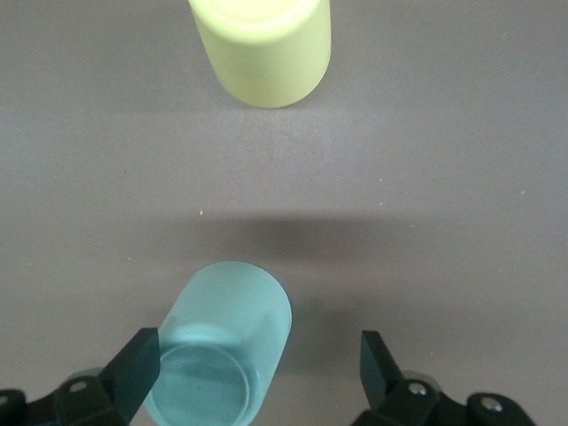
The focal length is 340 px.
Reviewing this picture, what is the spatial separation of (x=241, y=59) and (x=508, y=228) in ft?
0.625

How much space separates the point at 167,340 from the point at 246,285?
5.9 cm

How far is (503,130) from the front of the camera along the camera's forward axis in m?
0.211

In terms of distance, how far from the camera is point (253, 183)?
0.221 m

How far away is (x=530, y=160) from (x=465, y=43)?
3.25 inches

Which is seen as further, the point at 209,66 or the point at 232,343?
the point at 209,66

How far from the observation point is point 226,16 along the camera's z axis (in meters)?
0.130

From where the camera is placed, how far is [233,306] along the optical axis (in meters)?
0.170

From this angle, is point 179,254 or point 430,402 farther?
point 179,254

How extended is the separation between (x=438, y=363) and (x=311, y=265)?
0.108 m

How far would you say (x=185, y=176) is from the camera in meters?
0.222

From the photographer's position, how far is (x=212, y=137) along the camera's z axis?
0.719 feet

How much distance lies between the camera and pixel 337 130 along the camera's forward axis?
216 millimetres

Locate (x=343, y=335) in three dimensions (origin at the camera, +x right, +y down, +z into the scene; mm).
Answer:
(38, 80, 228)

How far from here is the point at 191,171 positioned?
0.222 meters

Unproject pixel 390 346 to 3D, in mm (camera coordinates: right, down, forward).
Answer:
(70, 88, 227)

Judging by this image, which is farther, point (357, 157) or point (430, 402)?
point (357, 157)
